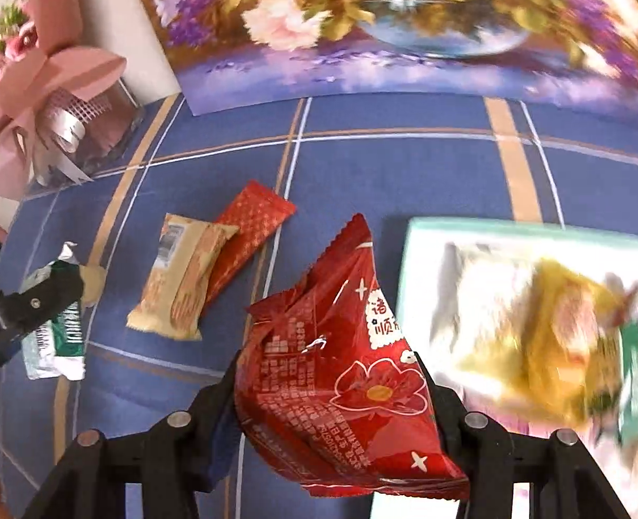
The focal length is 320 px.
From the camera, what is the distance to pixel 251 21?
263mm

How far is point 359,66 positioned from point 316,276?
0.290m

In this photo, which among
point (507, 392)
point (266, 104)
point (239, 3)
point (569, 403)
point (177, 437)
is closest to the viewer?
point (177, 437)

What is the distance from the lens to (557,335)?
0.453 ft

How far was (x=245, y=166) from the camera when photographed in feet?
1.010

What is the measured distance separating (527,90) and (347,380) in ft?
1.153

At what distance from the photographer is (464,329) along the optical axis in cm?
18.2

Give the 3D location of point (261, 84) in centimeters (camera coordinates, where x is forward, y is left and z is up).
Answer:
(32.7, 6.5, 20.0)

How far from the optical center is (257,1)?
242 mm

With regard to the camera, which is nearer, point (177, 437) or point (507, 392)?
point (177, 437)

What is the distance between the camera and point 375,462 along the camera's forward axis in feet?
0.202

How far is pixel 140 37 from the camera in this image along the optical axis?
0.329 meters

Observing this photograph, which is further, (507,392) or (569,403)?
(507,392)

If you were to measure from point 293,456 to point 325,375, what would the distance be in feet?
0.077

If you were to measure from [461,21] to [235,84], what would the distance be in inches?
10.09

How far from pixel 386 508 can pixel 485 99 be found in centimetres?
37.7

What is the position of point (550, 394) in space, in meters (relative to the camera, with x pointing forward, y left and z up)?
(0.135, -0.131, -0.075)

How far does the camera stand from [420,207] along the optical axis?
245 millimetres

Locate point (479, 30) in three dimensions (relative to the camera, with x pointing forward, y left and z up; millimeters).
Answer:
(224, -153, 222)

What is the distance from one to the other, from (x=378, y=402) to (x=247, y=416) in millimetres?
35

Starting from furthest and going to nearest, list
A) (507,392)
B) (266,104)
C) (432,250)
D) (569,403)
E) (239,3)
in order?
(266,104)
(239,3)
(432,250)
(507,392)
(569,403)

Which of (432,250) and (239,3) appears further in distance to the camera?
(239,3)

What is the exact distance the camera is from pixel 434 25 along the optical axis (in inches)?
9.24
